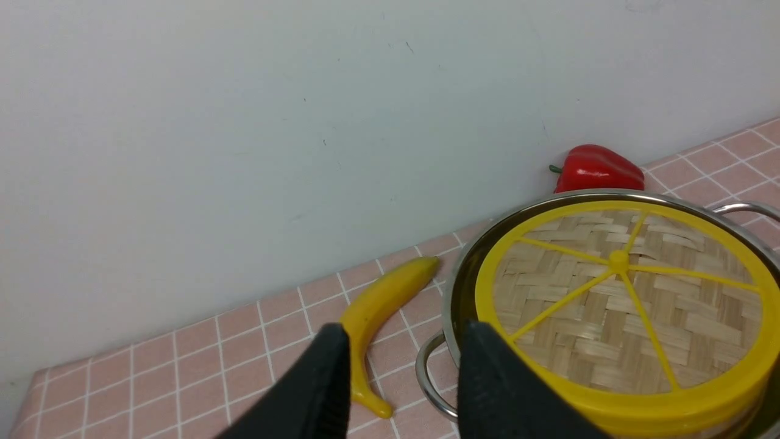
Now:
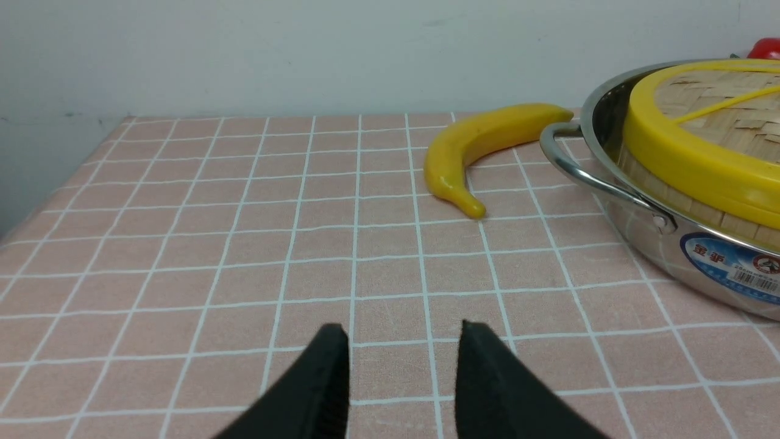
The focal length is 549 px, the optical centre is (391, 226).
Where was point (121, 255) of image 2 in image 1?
out of view
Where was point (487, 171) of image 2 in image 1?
[384, 346]
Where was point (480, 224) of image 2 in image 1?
[391, 420]
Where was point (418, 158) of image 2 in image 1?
hidden
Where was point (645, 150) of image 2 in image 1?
hidden
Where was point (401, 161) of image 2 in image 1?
hidden
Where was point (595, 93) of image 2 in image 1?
[450, 278]
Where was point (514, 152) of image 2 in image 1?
[401, 314]
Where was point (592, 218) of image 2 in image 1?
hidden
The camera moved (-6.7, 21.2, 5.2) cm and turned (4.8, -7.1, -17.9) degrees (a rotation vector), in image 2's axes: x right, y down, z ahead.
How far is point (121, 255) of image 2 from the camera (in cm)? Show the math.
In image 1: out of view, so can't triangulate
Depth by eye ≈ 39.4 cm
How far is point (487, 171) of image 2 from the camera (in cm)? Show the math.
In image 1: (384, 346)
Lens distortion: small
With the camera's turn undone = (384, 346) rotated by (-4.8, 7.1, 17.9) degrees = (407, 397)
Parallax in y = 397 − 171 = 226 px
Pixels from centre = 397 − 226 = 171 px
Depth = (focal length × move down − pixels from centre × move ahead) / parallax = (549 × 21.2 − 171 × 5.2) / 226 = (11638.8 − 889.2) / 226 = 10749.6 / 226 = 47.6 cm
